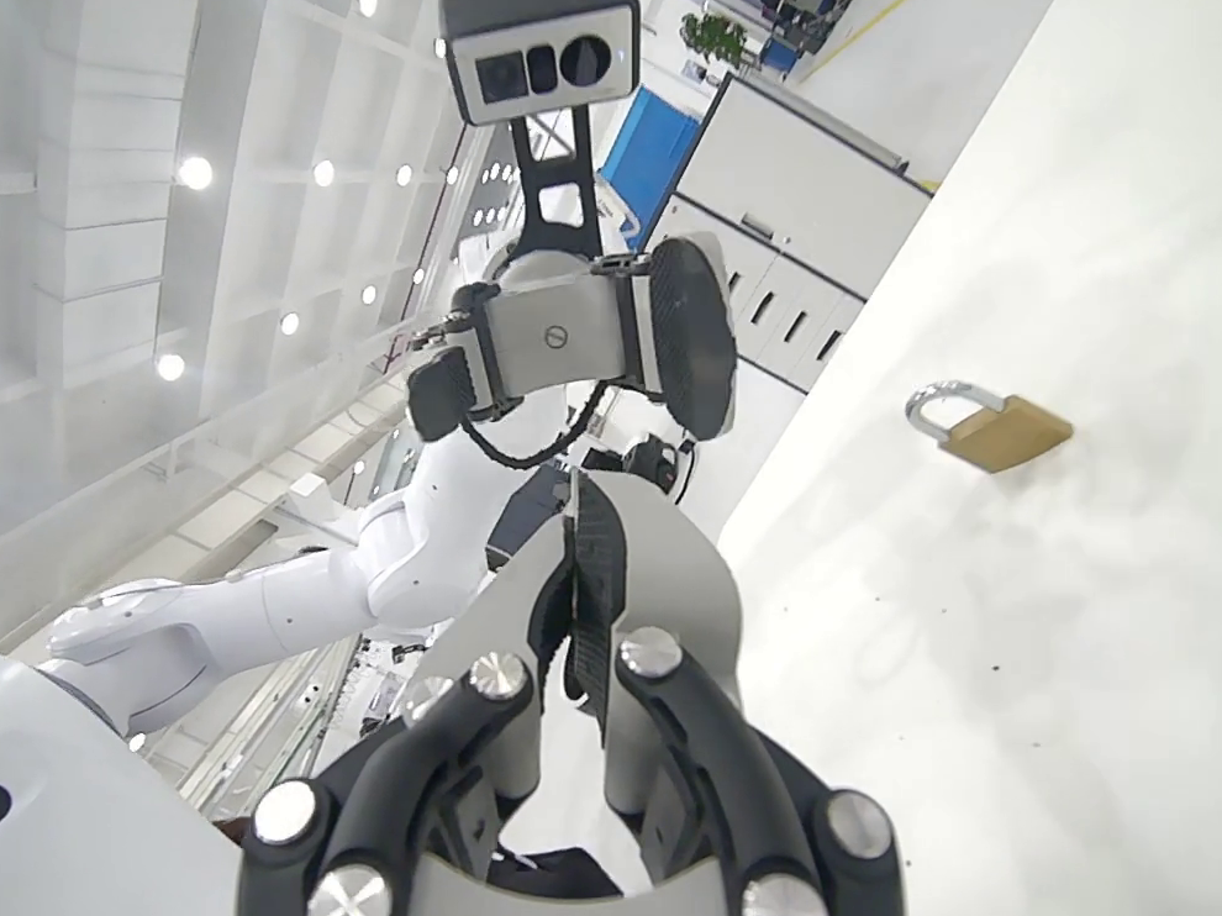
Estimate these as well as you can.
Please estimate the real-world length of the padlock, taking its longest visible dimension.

63 millimetres.

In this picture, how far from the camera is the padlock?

271 millimetres.

